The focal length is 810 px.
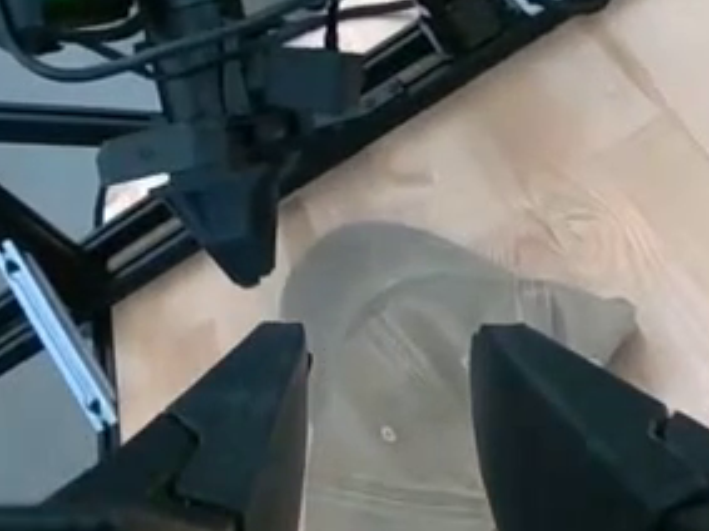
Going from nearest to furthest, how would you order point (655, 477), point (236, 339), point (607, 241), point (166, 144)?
point (655, 477) < point (166, 144) < point (607, 241) < point (236, 339)

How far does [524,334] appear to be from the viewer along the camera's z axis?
0.330ft

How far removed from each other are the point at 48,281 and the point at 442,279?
325mm

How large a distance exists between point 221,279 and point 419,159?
17.4 centimetres

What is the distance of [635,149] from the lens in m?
0.50

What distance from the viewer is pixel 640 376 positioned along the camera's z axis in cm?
42.5

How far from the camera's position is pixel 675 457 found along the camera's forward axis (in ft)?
0.23

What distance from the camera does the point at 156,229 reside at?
2.152 ft

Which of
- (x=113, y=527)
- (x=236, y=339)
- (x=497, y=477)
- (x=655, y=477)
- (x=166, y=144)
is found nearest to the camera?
(x=113, y=527)

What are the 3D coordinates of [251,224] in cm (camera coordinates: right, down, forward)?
(-5.6, -2.3, 43.7)

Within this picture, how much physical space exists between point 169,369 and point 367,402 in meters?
0.22

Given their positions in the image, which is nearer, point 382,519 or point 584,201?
point 382,519

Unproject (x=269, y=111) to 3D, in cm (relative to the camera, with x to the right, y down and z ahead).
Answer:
(-4.7, -8.4, 43.2)

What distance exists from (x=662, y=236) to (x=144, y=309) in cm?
38.6

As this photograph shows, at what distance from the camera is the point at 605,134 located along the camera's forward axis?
51.7 centimetres

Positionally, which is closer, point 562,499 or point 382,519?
point 562,499

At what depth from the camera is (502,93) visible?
582mm

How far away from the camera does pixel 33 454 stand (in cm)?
185.6

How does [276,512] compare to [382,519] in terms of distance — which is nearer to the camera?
[276,512]

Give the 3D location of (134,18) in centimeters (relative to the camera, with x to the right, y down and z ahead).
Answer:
(-11.6, -12.9, 41.0)

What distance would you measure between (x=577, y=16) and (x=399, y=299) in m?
0.28

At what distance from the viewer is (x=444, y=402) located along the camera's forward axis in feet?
1.33

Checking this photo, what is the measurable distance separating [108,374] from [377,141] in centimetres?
27.2
